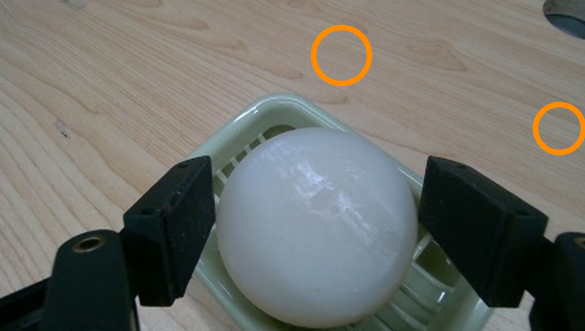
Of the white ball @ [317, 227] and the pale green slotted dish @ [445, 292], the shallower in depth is the white ball.
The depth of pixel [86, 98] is 7.6 inches.
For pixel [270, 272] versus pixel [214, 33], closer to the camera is pixel [270, 272].
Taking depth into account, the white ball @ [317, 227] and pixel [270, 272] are 0.7 inches apart.
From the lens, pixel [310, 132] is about 4.3 inches away.
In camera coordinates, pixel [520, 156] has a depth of 6.2 inches.
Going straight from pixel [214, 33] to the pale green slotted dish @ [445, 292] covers 8.1 inches.
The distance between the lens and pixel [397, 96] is 7.1 inches.
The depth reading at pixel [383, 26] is 8.2 inches.
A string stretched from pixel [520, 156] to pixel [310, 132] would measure 4.8 inches.
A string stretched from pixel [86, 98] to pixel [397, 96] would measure 7.6 inches.
